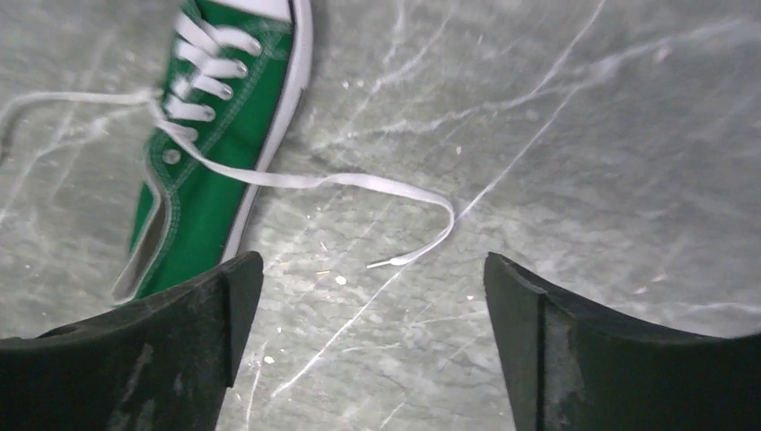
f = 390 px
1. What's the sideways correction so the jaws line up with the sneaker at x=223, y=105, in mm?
Left 100 mm.
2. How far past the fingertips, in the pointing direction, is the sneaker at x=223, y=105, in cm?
13 cm.
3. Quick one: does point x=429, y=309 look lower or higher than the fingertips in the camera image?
Lower.
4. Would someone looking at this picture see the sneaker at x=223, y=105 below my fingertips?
No.
